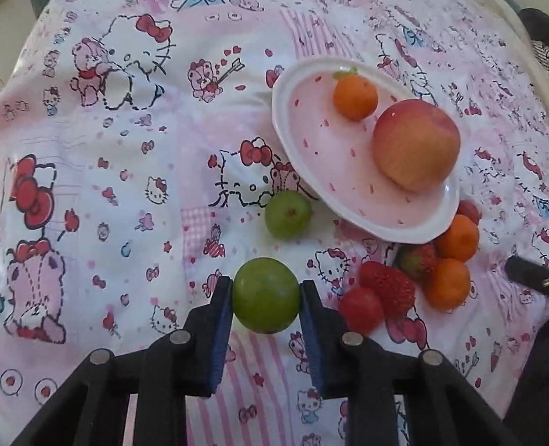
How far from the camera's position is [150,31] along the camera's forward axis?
0.191 m

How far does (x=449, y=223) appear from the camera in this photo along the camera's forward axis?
0.656 feet

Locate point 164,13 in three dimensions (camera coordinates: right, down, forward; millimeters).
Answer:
(-114, -222, 204)

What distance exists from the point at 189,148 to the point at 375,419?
179 mm

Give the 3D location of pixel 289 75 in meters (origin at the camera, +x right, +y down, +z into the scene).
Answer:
(0.014, -0.129, 0.211)

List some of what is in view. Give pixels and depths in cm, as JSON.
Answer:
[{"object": "plate", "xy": [351, 199], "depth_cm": 20.8}, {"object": "green fruit", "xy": [265, 301], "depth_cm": 10.0}, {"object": "pink cartoon-cat sheet", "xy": [96, 182], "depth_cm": 14.9}]

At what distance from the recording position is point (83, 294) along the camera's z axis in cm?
12.2

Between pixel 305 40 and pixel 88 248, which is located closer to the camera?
pixel 88 248

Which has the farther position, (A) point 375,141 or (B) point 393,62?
(B) point 393,62

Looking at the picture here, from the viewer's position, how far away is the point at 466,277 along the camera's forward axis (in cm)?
18.2

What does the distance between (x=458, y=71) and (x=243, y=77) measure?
36.5cm

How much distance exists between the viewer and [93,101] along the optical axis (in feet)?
0.538

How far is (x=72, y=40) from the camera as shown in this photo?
0.460 ft

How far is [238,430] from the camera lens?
4.31 inches

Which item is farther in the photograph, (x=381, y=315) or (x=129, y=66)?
(x=129, y=66)

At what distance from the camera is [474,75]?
1.047 ft

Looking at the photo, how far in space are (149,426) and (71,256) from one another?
12.9 centimetres

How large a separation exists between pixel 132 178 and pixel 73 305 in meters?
0.091
